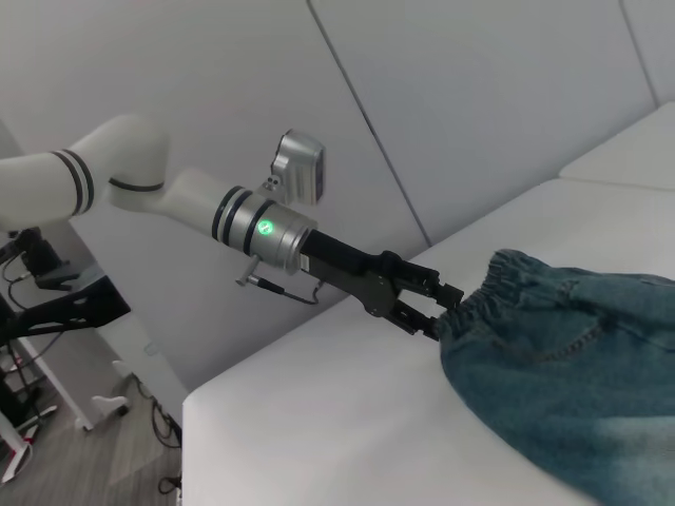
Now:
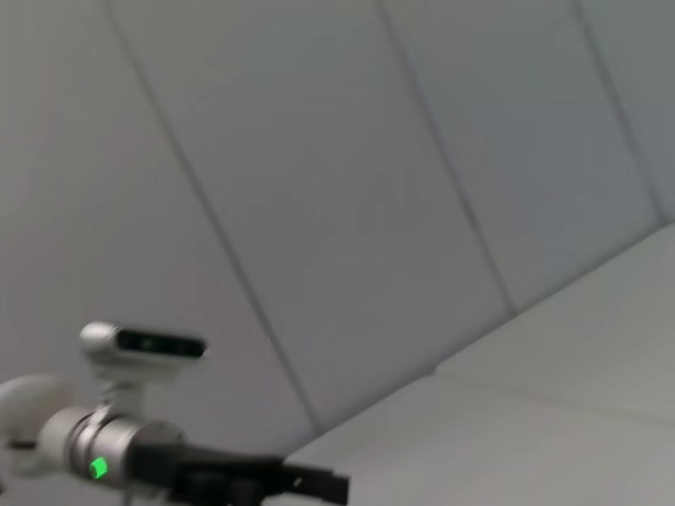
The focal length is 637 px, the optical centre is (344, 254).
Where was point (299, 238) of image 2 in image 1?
[411, 15]
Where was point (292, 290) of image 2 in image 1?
[406, 77]
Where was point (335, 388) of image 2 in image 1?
[456, 182]
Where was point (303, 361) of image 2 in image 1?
[420, 154]
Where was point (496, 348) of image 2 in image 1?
[641, 130]
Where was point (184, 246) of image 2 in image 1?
[285, 32]
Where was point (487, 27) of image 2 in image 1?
out of view
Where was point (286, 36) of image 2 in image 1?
out of view
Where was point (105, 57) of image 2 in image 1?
out of view
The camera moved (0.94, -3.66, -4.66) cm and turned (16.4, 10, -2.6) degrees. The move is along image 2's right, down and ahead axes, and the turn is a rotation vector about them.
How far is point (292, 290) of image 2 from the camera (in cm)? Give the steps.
In image 1: (406, 77)
Lens distortion: small
Without the rotation = (406, 77) rotated by (-16.4, -10, 2.6) degrees = (297, 265)
Shift in y = 265 − 290 = -25 px
Pixels from centre = 265 − 254 = 11 px
Depth = (focal length × move down − pixels from centre × move ahead) ÷ shift = (637 × (-3.66) − 11 × (-4.66)) ÷ (-25) = (-2331.42 − (-51.26)) ÷ (-25) = -2280.16 ÷ (-25) = 91.2 cm
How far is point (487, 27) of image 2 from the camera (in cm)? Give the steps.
In image 1: out of view, so can't triangulate
Estimated depth ≈ 98.7 cm
